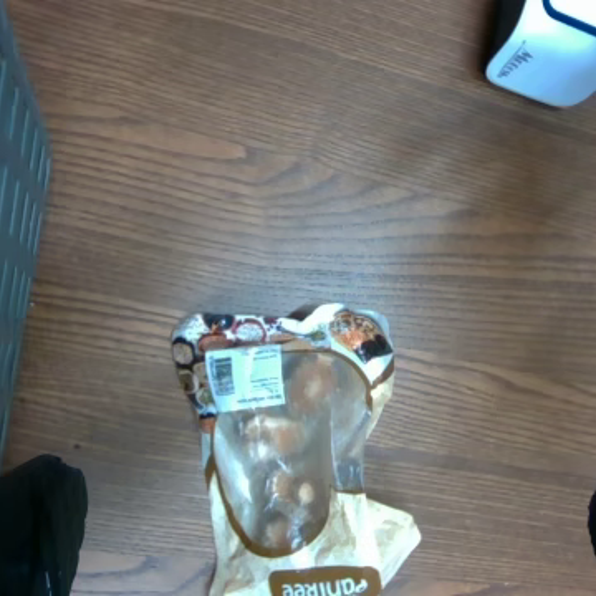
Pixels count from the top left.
- Distance, please: fingertips to the white barcode label at (244,370). Give it in cm. Just the number.
= 25.2
